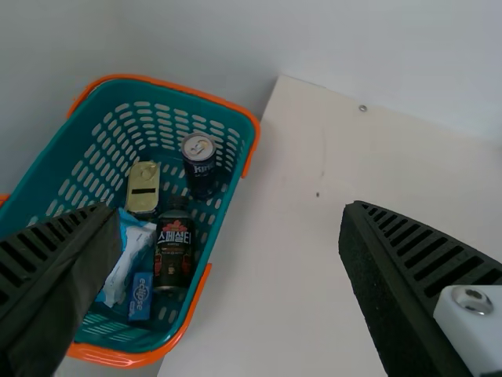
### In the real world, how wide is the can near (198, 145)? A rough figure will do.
Around 5 cm, I'd say.

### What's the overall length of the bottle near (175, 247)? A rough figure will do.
I'd put the bottle near (175, 247) at 16 cm.

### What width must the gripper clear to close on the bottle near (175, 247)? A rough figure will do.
Around 6 cm, I'd say.

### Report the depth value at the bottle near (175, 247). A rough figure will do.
Approximately 50 cm.

